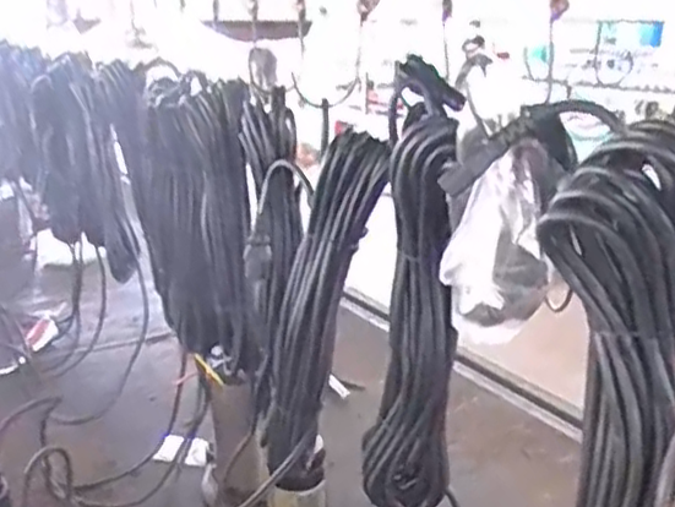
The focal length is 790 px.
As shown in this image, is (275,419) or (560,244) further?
(275,419)

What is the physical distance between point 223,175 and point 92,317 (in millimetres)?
1031

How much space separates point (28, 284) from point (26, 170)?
33.3 cm

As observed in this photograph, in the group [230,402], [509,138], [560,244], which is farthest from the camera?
[230,402]

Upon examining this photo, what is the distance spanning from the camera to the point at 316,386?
725mm

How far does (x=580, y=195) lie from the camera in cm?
41.1

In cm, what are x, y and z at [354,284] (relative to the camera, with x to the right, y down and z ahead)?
(4.3, 7.8, 198.3)

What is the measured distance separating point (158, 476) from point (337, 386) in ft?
1.28

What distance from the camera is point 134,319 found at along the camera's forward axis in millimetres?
1724

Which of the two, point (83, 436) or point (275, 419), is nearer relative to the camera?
point (275, 419)

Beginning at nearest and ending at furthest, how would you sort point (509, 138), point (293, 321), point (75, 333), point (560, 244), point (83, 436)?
point (560, 244) < point (509, 138) < point (293, 321) < point (83, 436) < point (75, 333)

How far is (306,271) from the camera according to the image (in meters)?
0.70

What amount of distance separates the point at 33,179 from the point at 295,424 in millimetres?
1598

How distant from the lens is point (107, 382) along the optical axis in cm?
153.1

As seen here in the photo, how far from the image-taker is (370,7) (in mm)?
669

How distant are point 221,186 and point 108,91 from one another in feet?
1.25

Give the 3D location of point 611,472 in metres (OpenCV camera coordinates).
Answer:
(0.156, 0.124, 0.451)

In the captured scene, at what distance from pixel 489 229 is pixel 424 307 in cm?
13.8

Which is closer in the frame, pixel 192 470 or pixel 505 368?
pixel 192 470

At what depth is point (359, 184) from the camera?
0.67 metres

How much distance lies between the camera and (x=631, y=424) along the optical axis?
438mm

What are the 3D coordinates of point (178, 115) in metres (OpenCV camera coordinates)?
(-0.181, -0.156, 0.898)

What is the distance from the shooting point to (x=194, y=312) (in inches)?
39.99
